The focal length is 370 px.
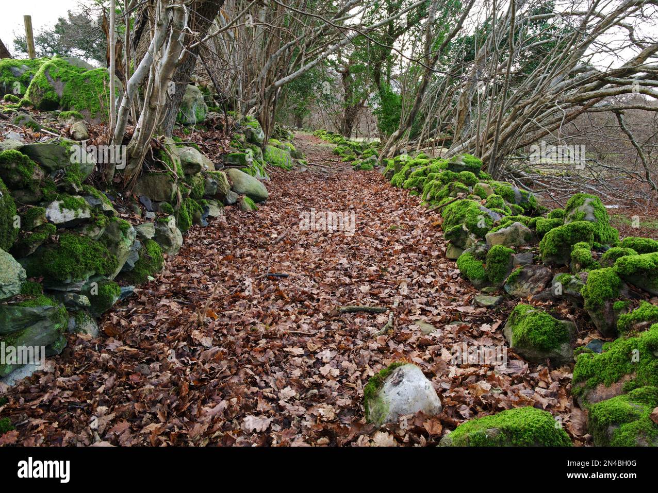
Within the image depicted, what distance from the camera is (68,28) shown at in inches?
662

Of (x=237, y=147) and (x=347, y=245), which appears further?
(x=237, y=147)

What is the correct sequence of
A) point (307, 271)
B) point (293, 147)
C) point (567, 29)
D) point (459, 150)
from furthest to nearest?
point (293, 147) → point (459, 150) → point (567, 29) → point (307, 271)

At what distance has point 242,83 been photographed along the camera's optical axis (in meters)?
12.4

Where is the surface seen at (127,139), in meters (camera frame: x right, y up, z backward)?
(-3.17, 1.68, -5.84)

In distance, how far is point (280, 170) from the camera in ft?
43.4

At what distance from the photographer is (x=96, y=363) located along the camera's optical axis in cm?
362

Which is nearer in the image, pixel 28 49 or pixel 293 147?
pixel 28 49

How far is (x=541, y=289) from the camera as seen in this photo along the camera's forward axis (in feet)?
14.8

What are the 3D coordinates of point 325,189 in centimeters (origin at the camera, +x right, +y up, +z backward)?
(-12, 183, -1192)

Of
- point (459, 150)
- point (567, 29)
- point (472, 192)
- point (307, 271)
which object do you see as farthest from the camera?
point (459, 150)

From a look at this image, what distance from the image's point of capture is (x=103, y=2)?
14296mm

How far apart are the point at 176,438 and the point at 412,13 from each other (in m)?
19.0

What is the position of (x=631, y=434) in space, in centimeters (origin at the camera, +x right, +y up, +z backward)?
(200, -124, -248)

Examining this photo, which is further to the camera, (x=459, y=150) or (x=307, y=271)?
(x=459, y=150)

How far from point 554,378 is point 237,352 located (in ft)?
10.2

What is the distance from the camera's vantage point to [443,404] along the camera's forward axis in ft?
10.4

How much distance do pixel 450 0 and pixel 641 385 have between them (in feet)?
43.2

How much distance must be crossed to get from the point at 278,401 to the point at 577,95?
9.44 meters

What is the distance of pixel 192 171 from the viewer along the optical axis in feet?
23.8

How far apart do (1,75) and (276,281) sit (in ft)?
22.8

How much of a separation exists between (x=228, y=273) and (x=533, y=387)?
4285mm

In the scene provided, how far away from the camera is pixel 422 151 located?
578 inches
